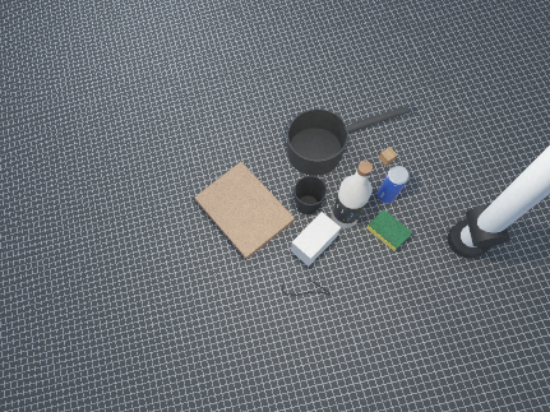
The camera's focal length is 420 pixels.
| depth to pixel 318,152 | 1.33 meters |
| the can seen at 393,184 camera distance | 1.16 meters |
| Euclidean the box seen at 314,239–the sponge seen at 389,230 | 0.22 meters |
